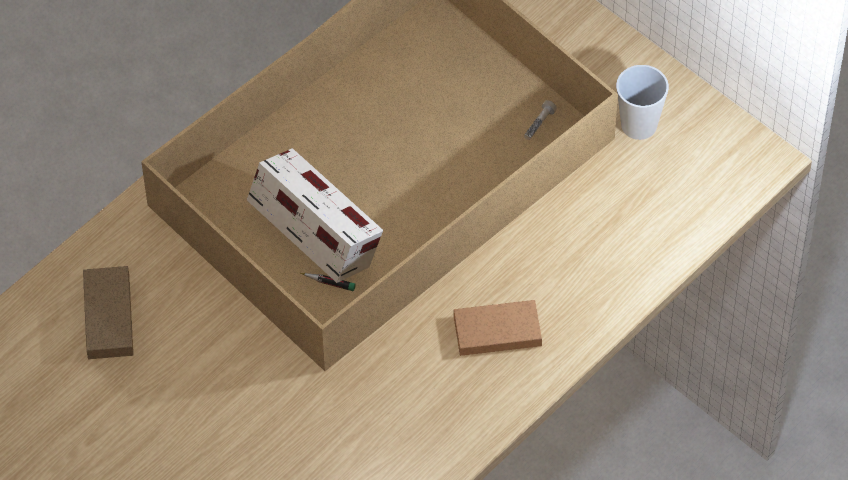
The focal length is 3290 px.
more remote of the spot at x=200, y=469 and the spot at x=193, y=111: the spot at x=193, y=111
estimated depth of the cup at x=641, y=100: 5.06 m
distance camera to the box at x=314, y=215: 4.86 m
